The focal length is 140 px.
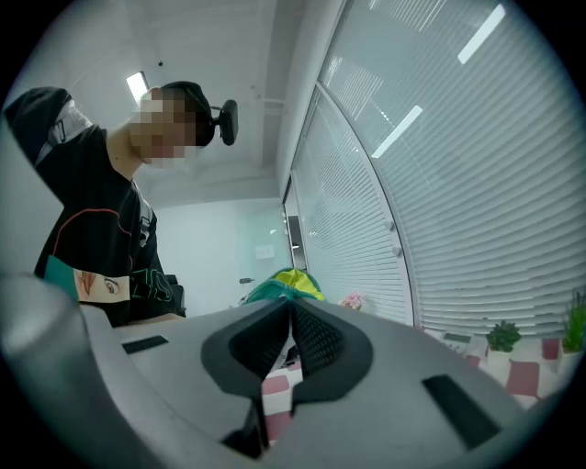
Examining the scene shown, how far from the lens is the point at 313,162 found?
1.14 metres

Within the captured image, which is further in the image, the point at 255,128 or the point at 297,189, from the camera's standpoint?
the point at 255,128

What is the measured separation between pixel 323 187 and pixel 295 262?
1590 mm

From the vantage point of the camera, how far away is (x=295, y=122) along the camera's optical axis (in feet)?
4.45

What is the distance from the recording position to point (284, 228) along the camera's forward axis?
2.47 m

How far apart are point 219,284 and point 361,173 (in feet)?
7.99

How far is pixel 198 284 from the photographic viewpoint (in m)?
2.06

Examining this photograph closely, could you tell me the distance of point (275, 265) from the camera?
7.448 ft

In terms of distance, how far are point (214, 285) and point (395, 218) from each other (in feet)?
8.32

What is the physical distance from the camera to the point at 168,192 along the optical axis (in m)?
2.33

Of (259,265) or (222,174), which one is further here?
(222,174)

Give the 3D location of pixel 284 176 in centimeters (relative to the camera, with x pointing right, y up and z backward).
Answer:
(-14.8, 97.2, -222.4)

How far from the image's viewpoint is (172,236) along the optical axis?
7.126 ft

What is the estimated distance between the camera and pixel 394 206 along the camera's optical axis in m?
0.44

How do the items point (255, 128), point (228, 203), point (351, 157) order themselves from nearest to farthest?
point (351, 157) → point (255, 128) → point (228, 203)

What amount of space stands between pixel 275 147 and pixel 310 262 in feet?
7.53

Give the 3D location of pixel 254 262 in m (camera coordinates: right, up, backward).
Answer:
(-0.633, -0.475, -2.246)
